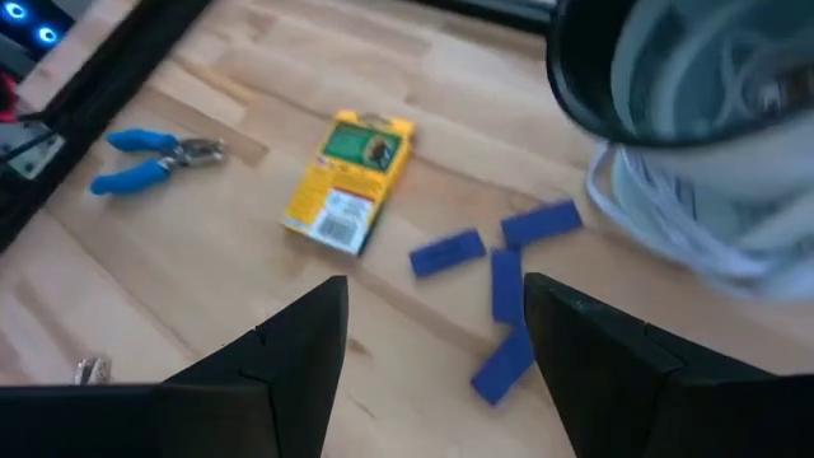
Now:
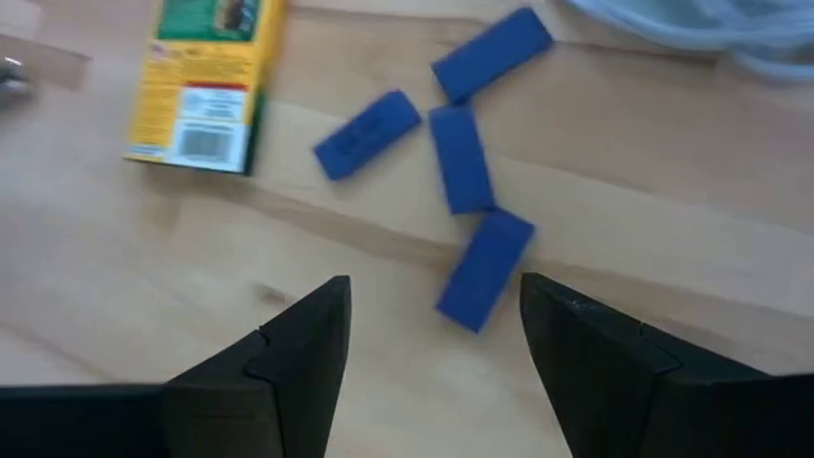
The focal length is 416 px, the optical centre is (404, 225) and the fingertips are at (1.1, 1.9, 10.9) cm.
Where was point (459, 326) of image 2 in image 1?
[483, 399]
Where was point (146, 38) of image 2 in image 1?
[315, 151]
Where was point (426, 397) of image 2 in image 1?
[449, 446]
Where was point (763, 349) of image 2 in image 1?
out of view
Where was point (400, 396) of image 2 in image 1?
[429, 441]
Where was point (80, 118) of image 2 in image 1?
[251, 188]
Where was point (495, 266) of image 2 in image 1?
[516, 363]
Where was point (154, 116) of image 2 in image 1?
[306, 202]
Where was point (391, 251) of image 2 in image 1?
[446, 335]
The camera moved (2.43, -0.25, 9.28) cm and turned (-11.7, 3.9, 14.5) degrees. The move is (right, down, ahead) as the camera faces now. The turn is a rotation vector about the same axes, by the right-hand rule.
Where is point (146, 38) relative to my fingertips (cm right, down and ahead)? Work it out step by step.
Same point in image 1: (315, 151)
Lens distortion: small
With the camera's turn undone = (315, 151) rotated by (11.7, -3.9, -14.5) degrees = (251, 88)
Shift in x = 251 − 146 = 105 px
Pixels from centre = 251 − 404 = -153 px
Depth = (focal length × move right − pixels from centre × move ahead) / shift = (416 × 2.43 − (-153) × 9.28) / 105 = (1010.88 − (-1419.84)) / 105 = 2430.72 / 105 = 23.1 cm
Right of the camera ≈ -14.5 cm
Down from the camera ≈ -10.5 cm
Offset = (right, down, depth) − fingertips = (-14.5, -10.5, 23.1) − (1.1, 1.9, 10.9) = (-15.6, -12.4, 12.2) cm
Between the fingers? no
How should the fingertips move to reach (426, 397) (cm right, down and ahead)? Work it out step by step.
Same point in image 1: (449, 446)
Lens distortion: small
With the camera's turn undone = (449, 446) rotated by (11.7, -3.9, -14.5) degrees = (457, 333)
Shift in y = 333 − 397 = -64 px
Pixels from centre = 333 − 225 = 108 px
Depth = (focal length × move down − pixels from centre × move ahead) / shift = (416 × (-0.25) − 108 × 9.28) / (-64) = (-104 − 1002.24) / (-64) = -1106.24 / (-64) = 17.3 cm
Right of the camera = (x − centre x) × depth / focal length = (426 − 404) × 17.3 / 416 = 0.9 cm
Down from the camera = (y − centre y) × depth / focal length = (397 − 225) × 17.3 / 416 = 7.2 cm
Offset = (right, down, depth) − fingertips = (0.9, 7.2, 17.3) − (1.1, 1.9, 10.9) = (-0.2, 5.3, 6.4) cm
Between the fingers? no
